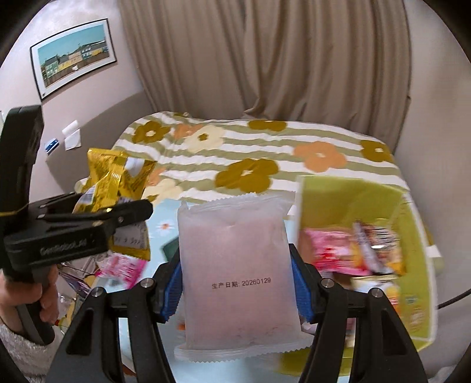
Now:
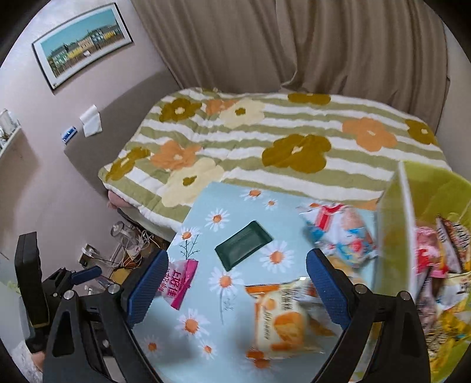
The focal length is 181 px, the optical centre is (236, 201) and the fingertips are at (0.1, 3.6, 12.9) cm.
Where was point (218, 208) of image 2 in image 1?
[167, 218]
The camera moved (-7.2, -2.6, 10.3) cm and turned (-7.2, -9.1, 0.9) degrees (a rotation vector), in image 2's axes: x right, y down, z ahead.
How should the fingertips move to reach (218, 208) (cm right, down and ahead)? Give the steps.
Same point in image 1: (167, 218)
Lens distortion: too large to triangulate
Depth by eye: about 38.5 cm
Right of the camera = (x - centre x) * depth / focal length = (218 - 236) * 38.5 / 181 = -3.8 cm
Down from the camera = (y - centre y) * depth / focal length = (208 - 201) * 38.5 / 181 = 1.5 cm
From the fingertips = (right, down, depth) - fingertips = (-3.8, 1.5, 38.5) - (0.1, 3.6, 12.9) = (-3.9, -2.1, 25.6) cm
If I closed now, would that point be between the fingertips? no
